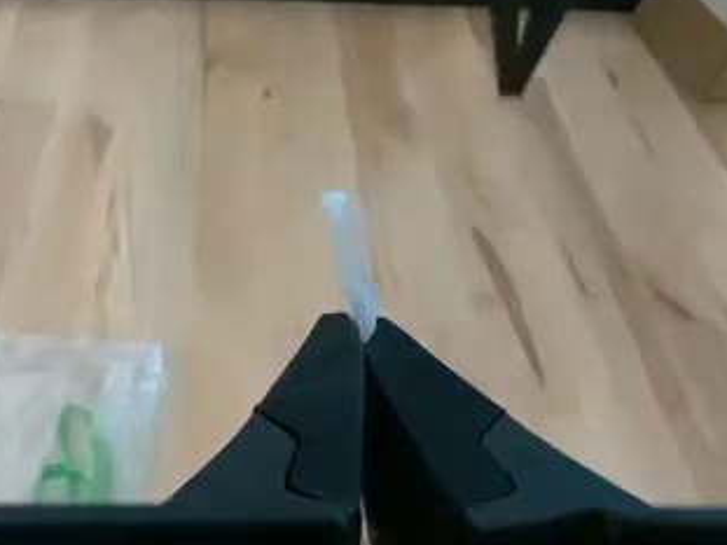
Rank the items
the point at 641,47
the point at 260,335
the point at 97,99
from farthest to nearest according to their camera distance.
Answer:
1. the point at 641,47
2. the point at 97,99
3. the point at 260,335

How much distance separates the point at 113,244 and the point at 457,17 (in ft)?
1.043

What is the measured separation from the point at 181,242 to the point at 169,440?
0.362 ft

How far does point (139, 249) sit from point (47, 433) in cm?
10.7

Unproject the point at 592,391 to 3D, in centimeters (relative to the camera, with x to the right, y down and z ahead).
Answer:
(10.0, 5.2, 34.9)

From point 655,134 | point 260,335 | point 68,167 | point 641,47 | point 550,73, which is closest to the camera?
point 260,335

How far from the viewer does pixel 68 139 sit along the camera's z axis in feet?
1.368

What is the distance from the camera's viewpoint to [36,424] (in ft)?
0.986

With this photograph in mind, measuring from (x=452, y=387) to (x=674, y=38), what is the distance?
51.9 cm

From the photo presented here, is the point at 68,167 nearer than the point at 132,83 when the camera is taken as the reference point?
Yes

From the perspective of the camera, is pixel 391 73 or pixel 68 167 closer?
pixel 68 167

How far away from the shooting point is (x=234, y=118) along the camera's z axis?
447 millimetres

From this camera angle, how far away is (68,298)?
1.132 ft

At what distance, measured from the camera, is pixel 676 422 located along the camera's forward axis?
0.345 metres

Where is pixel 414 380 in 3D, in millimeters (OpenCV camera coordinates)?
(5, 12, 85)

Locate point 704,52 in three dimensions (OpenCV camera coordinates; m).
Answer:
(0.219, -0.143, 0.503)

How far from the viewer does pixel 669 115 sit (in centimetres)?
49.9

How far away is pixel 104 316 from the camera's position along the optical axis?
34.1cm

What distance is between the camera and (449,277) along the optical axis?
1.258 ft

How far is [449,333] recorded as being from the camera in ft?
1.184

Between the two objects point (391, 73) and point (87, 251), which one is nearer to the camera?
point (87, 251)

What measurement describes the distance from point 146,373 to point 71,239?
3.60 inches

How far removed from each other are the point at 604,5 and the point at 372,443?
0.566 m
